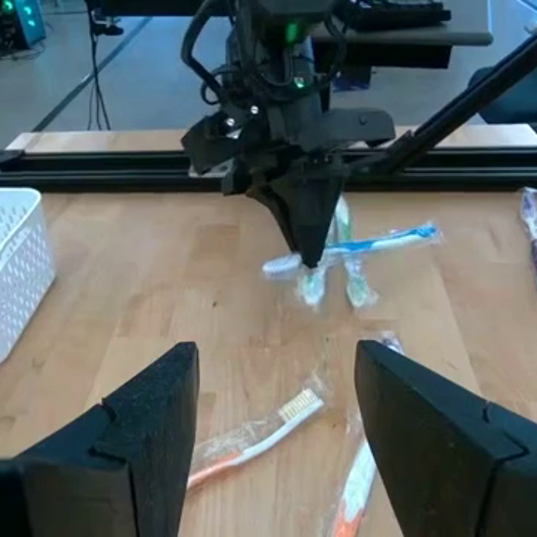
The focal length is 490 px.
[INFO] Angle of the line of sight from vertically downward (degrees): 50
